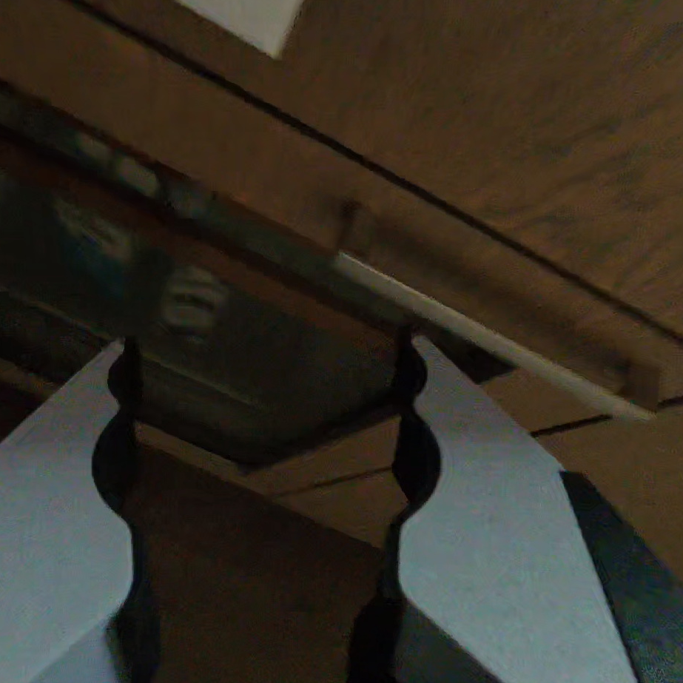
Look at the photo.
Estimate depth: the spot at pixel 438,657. roughly 6.7 cm
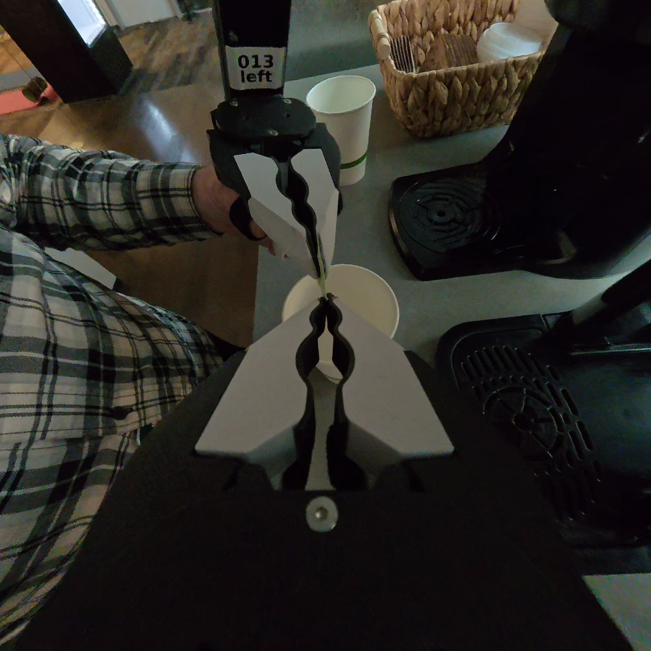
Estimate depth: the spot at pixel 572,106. roughly 30.0 cm
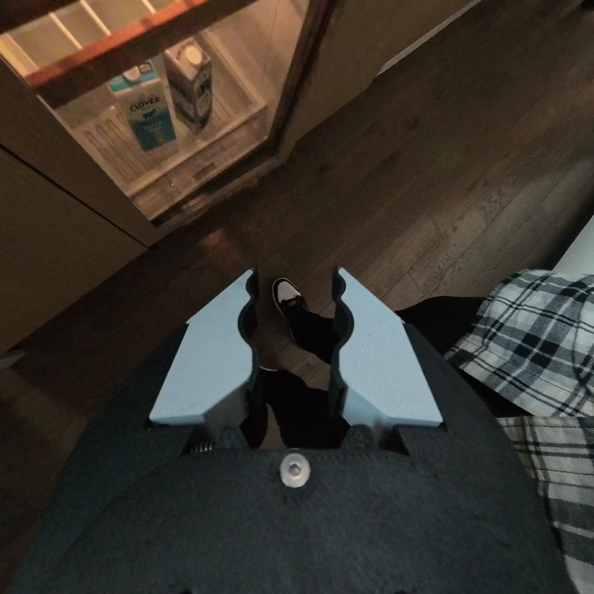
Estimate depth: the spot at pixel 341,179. roughly 115.3 cm
